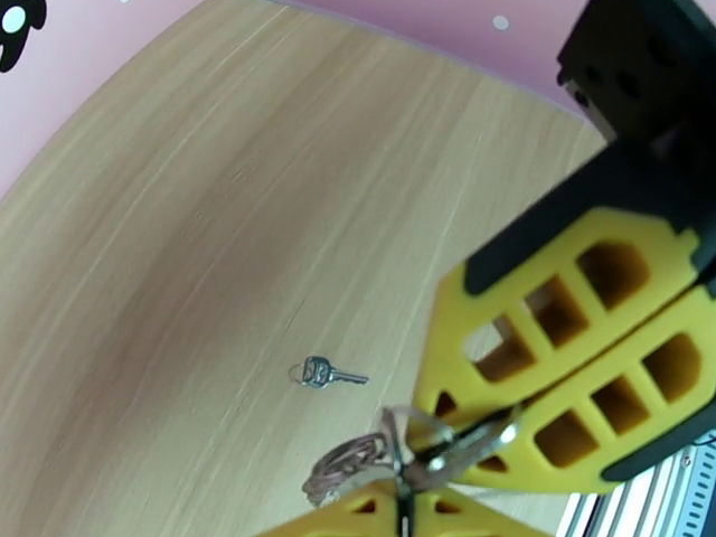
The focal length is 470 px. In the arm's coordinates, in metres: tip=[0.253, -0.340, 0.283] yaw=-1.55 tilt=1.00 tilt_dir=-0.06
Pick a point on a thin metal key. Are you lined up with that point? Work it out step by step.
Thin metal key: pixel (317, 374)
Spot straight below the gripper: (359, 503)
Error right in the picture ≈ -0.036 m
Error up in the picture ≈ 0.104 m
Picture right, in the arm's axes = (cos(yaw), sin(yaw)) = (cos(-1.55), sin(-1.55)) = (0.021, -1.000)
Picture up, in the arm's axes = (-sin(yaw), cos(yaw)) = (1.000, 0.021)
Move = error right · picture right + error up · picture up = -0.036 · (0.021, -1.000) + 0.104 · (1.000, 0.021) = (0.103, 0.038) m
New position = tip + move = (0.253, -0.340) + (0.103, 0.038) = (0.356, -0.302) m
Length of the move = √(0.103² + 0.038²) = 0.110 m
Lined up (within 0.02 m)? 0.110 ≥ 0.02, so no
